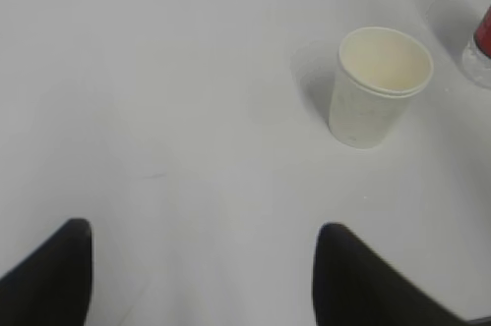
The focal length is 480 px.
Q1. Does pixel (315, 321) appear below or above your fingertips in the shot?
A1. Below.

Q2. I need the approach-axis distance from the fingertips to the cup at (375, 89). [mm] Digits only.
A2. 236

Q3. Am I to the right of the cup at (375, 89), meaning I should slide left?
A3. No.

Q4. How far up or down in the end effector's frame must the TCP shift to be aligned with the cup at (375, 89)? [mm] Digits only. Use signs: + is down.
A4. 36

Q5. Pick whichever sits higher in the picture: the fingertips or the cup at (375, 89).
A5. The cup at (375, 89).

